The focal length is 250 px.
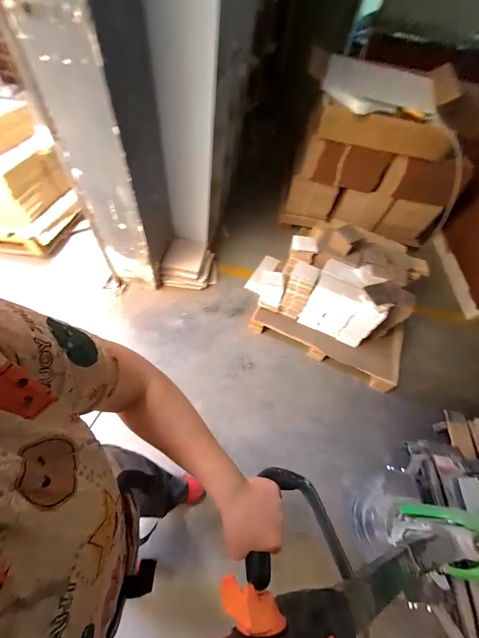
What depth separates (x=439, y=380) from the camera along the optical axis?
1655 millimetres

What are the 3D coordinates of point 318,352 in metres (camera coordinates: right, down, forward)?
(0.453, 0.195, 1.457)

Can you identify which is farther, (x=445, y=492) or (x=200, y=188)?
(x=200, y=188)

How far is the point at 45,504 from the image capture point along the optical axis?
166 mm

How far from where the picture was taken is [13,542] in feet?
0.477

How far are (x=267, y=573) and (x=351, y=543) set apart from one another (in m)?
0.840

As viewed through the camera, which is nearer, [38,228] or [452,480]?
[452,480]

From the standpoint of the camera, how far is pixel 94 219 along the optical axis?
130.1 centimetres

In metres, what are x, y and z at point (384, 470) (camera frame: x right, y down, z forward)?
(0.606, 0.633, 1.057)

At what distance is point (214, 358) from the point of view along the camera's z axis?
1.483 metres

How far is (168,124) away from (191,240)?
2.172 feet

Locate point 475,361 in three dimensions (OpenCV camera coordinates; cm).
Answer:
(151.7, 27.6, 162.5)

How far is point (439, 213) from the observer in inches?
75.34

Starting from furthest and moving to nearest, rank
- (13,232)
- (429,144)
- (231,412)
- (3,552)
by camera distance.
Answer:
(13,232), (429,144), (231,412), (3,552)

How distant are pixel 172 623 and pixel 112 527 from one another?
106.3cm

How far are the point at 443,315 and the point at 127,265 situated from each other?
7.249 ft

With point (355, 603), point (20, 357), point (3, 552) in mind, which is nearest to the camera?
point (3, 552)

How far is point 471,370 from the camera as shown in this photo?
161.5 cm

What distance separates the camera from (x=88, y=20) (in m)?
0.700

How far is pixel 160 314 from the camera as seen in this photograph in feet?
5.242

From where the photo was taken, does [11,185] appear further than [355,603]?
Yes

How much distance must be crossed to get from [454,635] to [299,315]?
1299mm

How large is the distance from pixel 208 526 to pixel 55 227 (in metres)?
2.020
